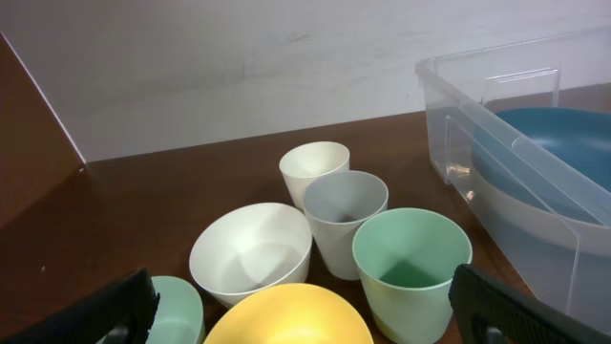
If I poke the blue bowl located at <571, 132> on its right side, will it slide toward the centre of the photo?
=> yes
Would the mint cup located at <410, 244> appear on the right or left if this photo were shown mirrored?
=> left
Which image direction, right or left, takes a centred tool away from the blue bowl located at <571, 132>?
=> left
